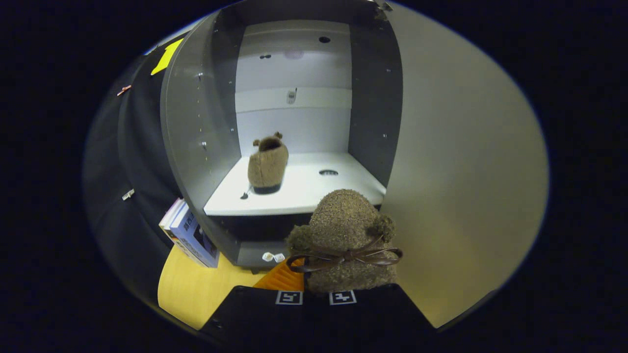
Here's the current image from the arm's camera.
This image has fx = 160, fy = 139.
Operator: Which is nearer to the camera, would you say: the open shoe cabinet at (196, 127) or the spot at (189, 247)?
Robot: the open shoe cabinet at (196, 127)
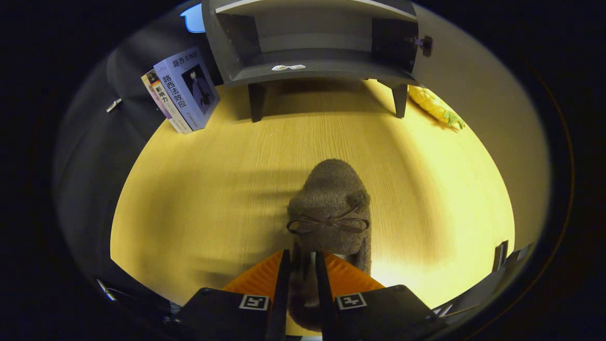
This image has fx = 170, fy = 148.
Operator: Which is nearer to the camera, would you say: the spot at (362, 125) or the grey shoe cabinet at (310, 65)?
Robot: the grey shoe cabinet at (310, 65)
